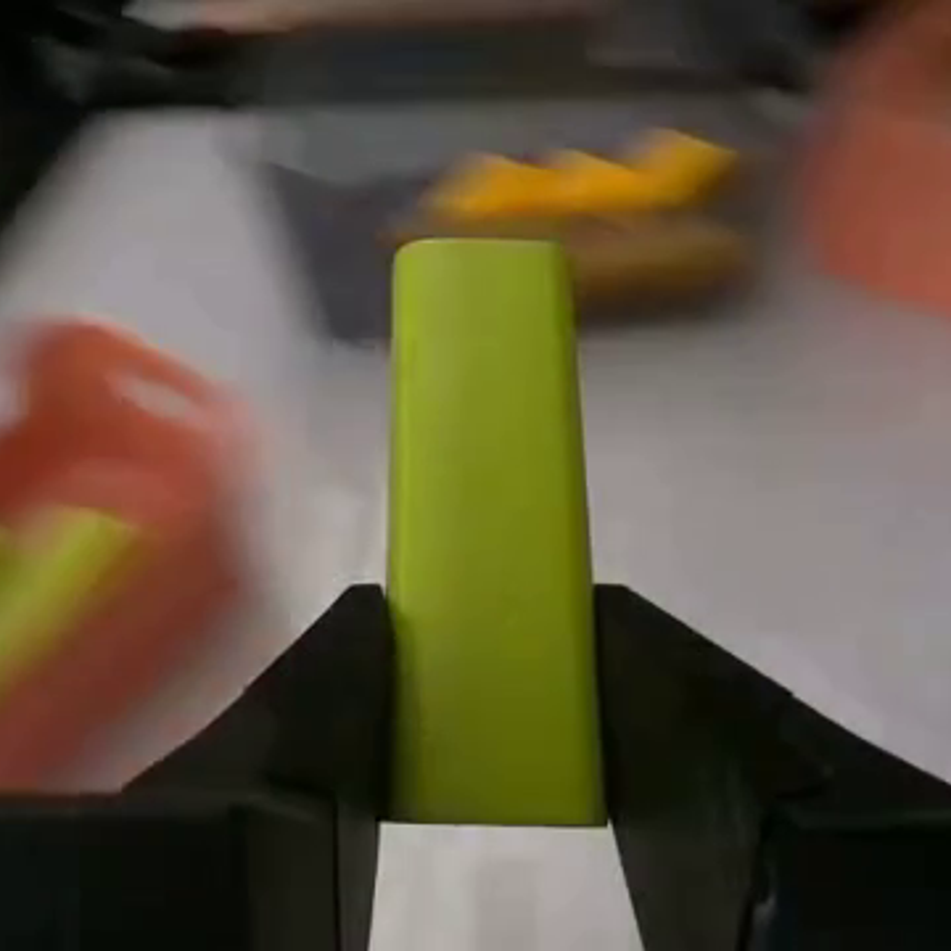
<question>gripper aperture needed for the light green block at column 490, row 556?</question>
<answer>2 centimetres</answer>
